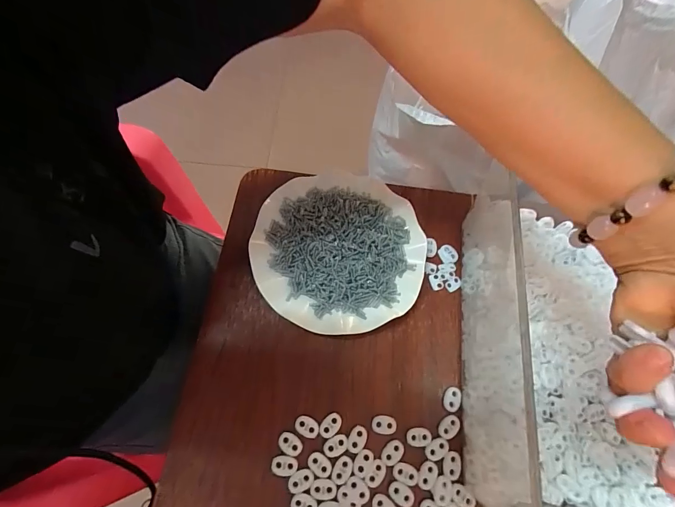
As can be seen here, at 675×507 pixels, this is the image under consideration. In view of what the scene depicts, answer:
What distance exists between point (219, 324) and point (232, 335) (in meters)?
0.018

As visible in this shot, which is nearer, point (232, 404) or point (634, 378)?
point (634, 378)

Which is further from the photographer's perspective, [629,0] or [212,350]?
[629,0]

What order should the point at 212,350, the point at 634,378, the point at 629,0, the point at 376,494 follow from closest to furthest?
the point at 634,378, the point at 376,494, the point at 212,350, the point at 629,0

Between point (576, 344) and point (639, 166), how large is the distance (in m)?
0.238

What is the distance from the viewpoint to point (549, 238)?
0.378m

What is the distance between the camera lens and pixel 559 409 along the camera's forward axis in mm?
325

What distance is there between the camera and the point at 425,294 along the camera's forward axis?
375 millimetres

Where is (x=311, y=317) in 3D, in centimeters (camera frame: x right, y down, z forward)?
(-2.6, 6.4, 34.2)

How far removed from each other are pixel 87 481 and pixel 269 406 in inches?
11.82

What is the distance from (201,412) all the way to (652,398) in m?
0.328

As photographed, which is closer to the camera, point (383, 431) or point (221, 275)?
point (383, 431)

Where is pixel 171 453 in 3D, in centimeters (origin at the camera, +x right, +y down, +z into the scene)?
(-14.9, 17.9, 30.7)

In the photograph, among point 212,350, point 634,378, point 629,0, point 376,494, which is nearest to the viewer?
point 634,378

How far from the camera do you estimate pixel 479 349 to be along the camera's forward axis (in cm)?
31.9

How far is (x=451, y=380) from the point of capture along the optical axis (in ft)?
1.126

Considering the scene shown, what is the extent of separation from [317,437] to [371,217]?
22.9cm

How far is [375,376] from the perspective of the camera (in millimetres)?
343

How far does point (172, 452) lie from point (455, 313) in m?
0.306

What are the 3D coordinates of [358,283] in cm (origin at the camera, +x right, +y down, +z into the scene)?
(2.2, 3.2, 35.7)

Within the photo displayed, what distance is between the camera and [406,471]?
1.010ft

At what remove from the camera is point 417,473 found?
308mm

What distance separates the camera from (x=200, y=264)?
47.8 cm
